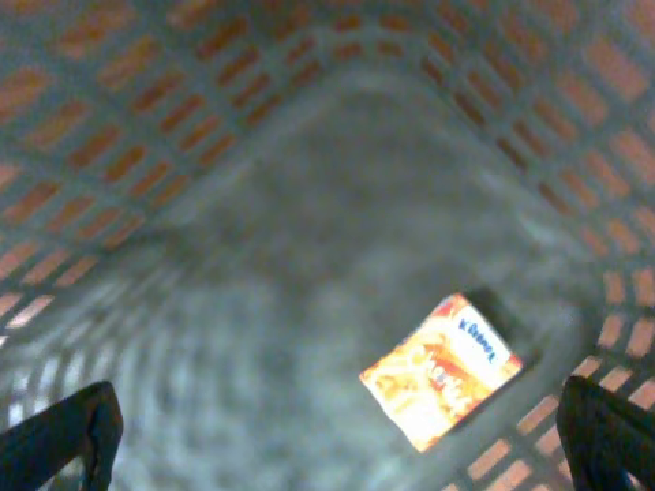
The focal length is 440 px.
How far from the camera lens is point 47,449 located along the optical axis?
77 mm

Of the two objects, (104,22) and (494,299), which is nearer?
(104,22)

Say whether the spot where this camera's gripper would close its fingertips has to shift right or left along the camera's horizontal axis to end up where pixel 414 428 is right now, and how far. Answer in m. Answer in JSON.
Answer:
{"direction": "right", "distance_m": 0.045}

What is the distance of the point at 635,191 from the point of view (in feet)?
0.634

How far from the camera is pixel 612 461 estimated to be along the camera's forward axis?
0.072m

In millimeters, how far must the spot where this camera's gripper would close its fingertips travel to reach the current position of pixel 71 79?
146

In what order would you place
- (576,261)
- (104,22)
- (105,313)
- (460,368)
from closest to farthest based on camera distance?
1. (104,22)
2. (460,368)
3. (576,261)
4. (105,313)

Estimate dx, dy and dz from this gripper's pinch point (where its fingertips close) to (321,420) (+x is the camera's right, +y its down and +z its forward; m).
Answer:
(-0.006, 0.072, 0.172)

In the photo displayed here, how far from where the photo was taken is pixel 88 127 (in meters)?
0.183

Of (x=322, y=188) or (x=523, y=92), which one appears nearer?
(x=523, y=92)

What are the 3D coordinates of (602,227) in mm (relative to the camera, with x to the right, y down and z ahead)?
(147, -10, 230)

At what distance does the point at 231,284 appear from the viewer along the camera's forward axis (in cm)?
27.9

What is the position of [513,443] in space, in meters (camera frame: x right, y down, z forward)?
(0.100, 0.107, 0.233)

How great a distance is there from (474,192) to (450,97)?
2.34 inches

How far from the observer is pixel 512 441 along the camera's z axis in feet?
0.774

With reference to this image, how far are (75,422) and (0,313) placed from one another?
206 millimetres

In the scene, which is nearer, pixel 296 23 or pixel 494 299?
pixel 296 23

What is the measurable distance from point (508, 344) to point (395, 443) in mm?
91

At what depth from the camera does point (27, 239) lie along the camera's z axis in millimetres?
213

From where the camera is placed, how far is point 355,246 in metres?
0.275

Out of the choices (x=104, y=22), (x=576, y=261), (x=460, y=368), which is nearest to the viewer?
(x=104, y=22)

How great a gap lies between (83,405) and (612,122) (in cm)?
20.4

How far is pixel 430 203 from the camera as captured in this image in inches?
10.79

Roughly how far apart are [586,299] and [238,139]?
230mm

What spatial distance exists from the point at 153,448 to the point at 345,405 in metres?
0.123

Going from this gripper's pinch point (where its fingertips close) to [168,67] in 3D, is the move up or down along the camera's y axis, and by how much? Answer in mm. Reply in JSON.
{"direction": "up", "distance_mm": 108}

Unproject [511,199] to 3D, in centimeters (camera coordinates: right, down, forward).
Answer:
(11.3, -2.8, 26.8)
